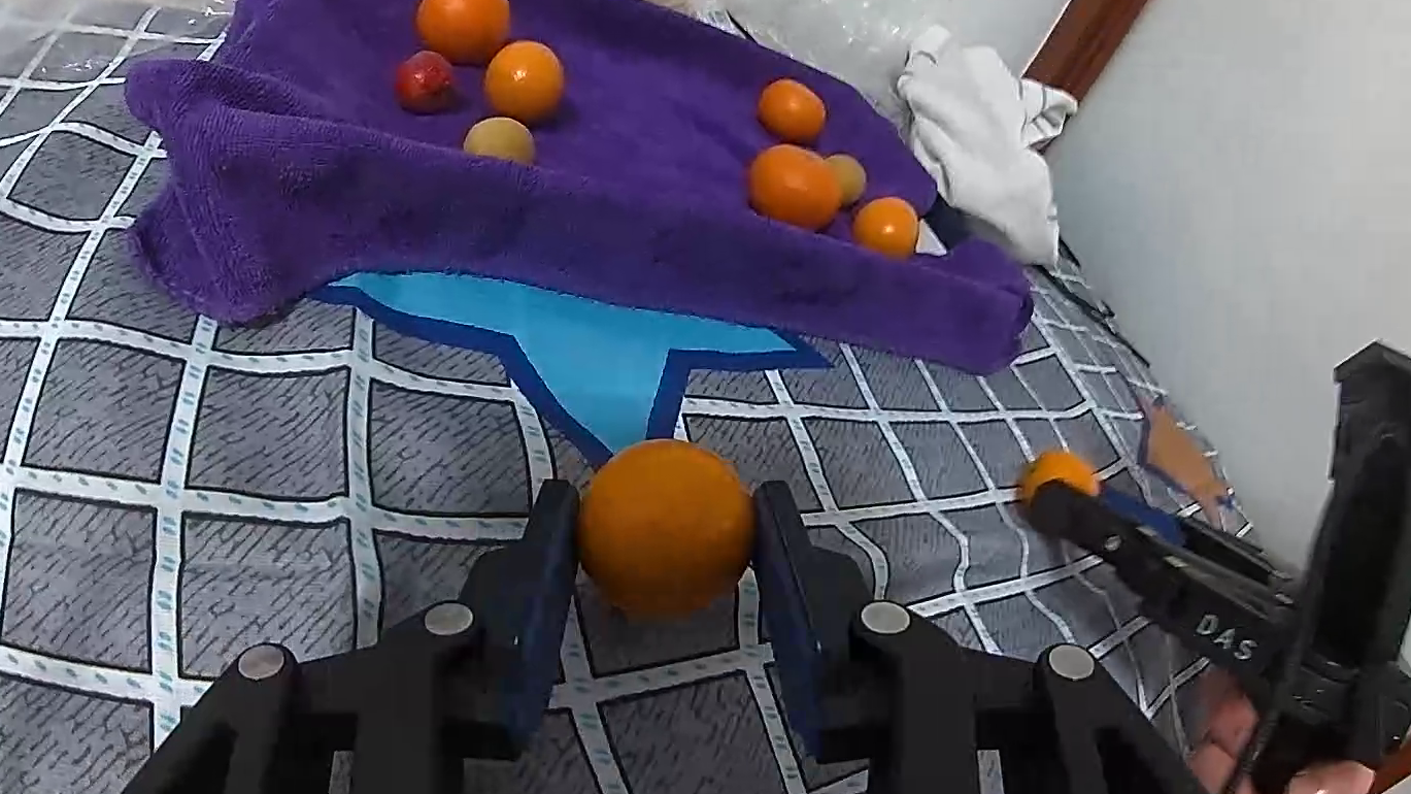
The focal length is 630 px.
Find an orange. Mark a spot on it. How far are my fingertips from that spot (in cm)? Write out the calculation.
Where the fingertips would meet: pixel (663, 502), depth: about 13.1 cm
Orange: pixel (665, 526), depth: about 10.4 cm
Forward = object depth - fingertip depth = 10.4 - 13.1 = -2.7 cm
Right of the fingertips: about 0.0 cm
Down from the fingertips: about -0.3 cm
Total distance = sqrt(forward^2 + right^2 + down^2) = sqrt((-2.7)^2 + 0.0^2 + (-0.3)^2) = 2.7 cm
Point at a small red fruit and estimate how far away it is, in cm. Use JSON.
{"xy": [425, 85], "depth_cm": 20.3}
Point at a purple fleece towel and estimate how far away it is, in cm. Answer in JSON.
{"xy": [304, 177], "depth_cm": 12.8}
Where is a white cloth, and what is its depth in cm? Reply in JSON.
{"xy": [974, 117], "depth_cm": 40.0}
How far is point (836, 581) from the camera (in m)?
0.088
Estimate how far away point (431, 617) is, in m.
0.075
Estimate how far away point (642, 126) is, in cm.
28.0
